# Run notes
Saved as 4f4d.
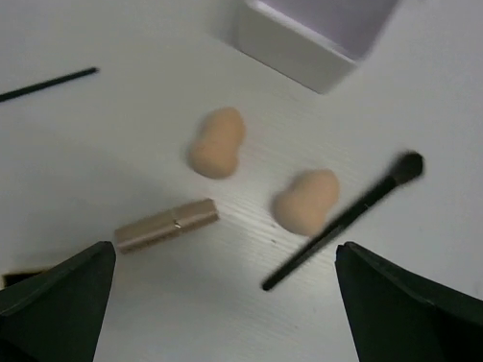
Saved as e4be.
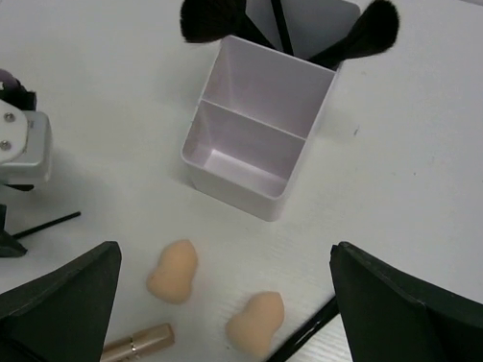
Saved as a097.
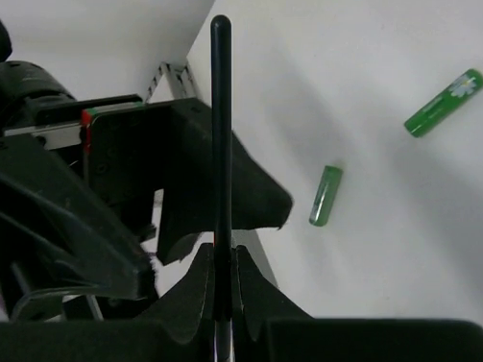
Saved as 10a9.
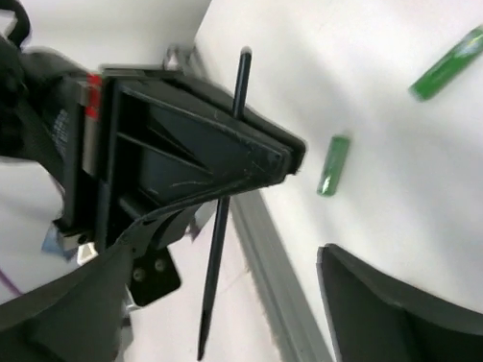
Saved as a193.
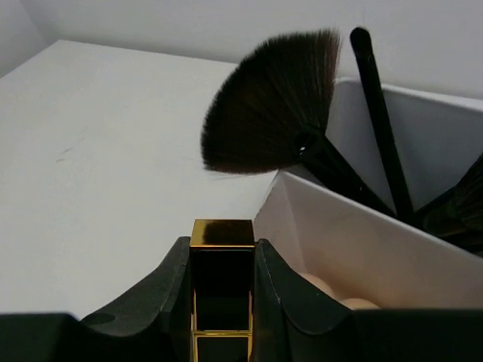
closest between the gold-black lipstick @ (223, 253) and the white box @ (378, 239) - the gold-black lipstick
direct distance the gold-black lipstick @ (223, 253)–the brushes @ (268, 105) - 6.8 cm
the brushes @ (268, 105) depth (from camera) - 15.9 cm
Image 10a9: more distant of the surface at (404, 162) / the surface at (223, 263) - the surface at (223, 263)
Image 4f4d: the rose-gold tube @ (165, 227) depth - 28.5 cm
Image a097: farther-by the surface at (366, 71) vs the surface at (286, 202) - 27.4 cm
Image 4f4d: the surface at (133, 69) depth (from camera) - 31.1 cm
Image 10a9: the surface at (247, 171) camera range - 14.7 cm
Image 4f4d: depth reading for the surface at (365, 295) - 11.9 cm
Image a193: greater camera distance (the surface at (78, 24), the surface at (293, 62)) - the surface at (78, 24)
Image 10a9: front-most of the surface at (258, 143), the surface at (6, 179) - the surface at (258, 143)
